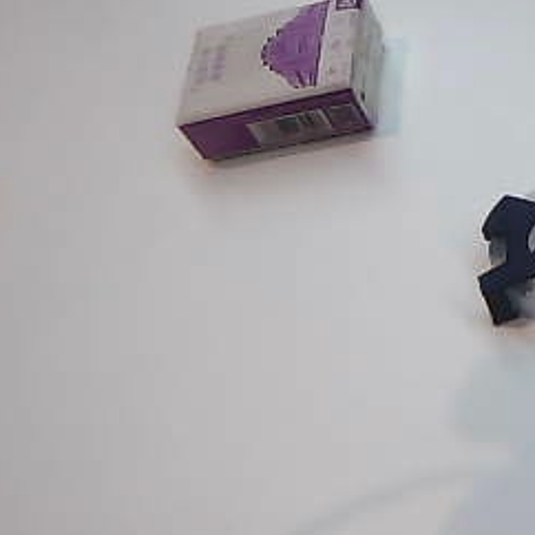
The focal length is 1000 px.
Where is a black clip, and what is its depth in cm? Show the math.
Pixel: (511, 215)
Edges: (510, 318), (520, 197)
Size in the image = √((520 - 510)² + (318 - 197)²) = 121 px
Real size ≈ 4.0 cm
Depth = focal length · real size / size in the image = 1000 · 4.0 / 121 = 33.1 cm
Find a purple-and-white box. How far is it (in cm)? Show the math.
Pixel: (290, 76)
Edges: (181, 98), (381, 57)
Size in the image = √((381 - 181)² + (98 - 57)²) = 204 px
Real size ≈ 8.0 cm
Depth = focal length · real size / size in the image = 1000 · 8.0 / 204 = 39.2 cm
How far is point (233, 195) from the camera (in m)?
0.40
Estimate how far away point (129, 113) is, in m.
0.46
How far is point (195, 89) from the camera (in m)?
0.40
